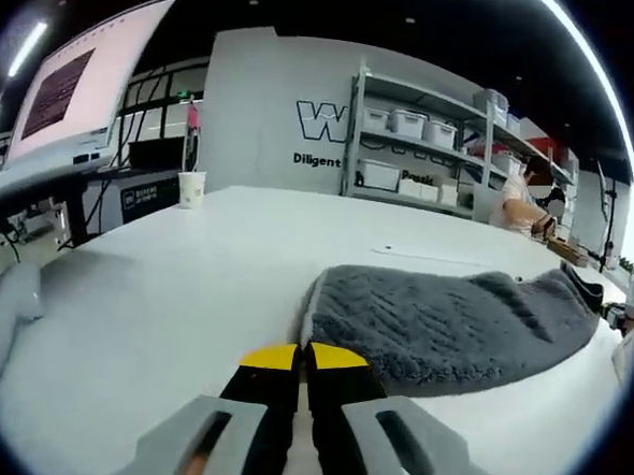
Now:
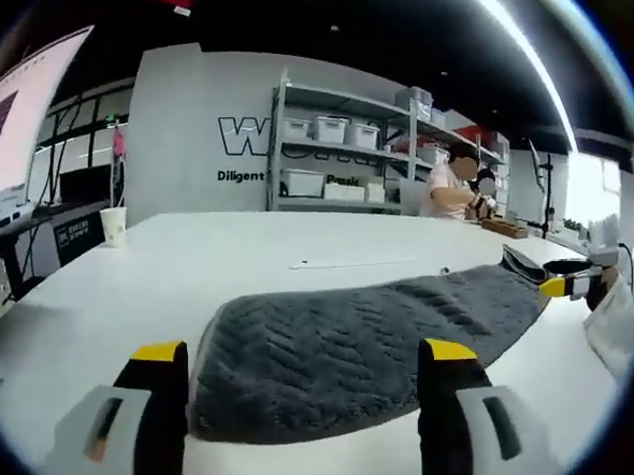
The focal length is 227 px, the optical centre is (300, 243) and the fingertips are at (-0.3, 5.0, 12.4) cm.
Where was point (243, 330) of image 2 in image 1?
[351, 290]
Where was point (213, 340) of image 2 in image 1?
[323, 291]
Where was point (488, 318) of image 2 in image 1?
[551, 327]
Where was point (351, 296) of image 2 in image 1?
[440, 282]
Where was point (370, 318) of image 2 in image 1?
[457, 303]
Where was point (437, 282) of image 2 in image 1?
[512, 285]
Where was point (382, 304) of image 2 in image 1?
[466, 293]
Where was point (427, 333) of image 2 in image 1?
[503, 326]
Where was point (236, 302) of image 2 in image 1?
[340, 268]
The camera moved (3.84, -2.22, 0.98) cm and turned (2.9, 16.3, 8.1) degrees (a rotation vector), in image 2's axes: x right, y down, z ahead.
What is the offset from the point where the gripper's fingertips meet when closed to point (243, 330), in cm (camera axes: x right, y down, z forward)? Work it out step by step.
Same point in image 1: (351, 290)
Lens distortion: too large to triangulate
Depth: about 18.0 cm
Right of the camera: about -4.9 cm
Down from the camera: about 7.4 cm
From the fingertips = (right, down, depth) - fingertips = (-4.9, 7.4, 18.0) - (-0.3, 5.0, 12.4) = (-4.6, 2.4, 5.6) cm
Between the fingers? no
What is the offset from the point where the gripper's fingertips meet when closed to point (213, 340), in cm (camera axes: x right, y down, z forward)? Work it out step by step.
Same point in image 1: (323, 291)
Lens distortion: too large to triangulate
Depth: about 16.4 cm
Right of the camera: about -7.2 cm
Down from the camera: about 7.9 cm
From the fingertips = (right, down, depth) - fingertips = (-7.2, 7.9, 16.4) - (-0.3, 5.0, 12.4) = (-6.9, 2.9, 4.0) cm
Between the fingers? no
